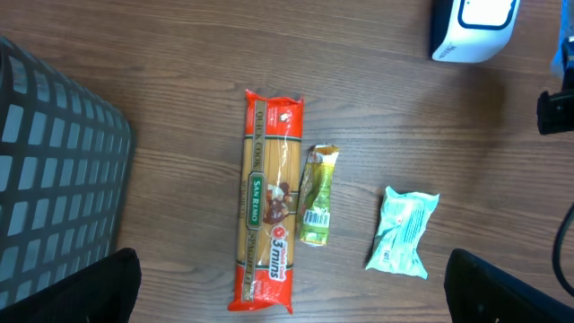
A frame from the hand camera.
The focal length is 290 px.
What's the z-distance of pixel <392, 266> from the camera?
41.5 centimeters
depth of pixel <500, 71>
45.7 centimeters
What's the camera's distance to pixel <390, 59>?
45.4 centimeters
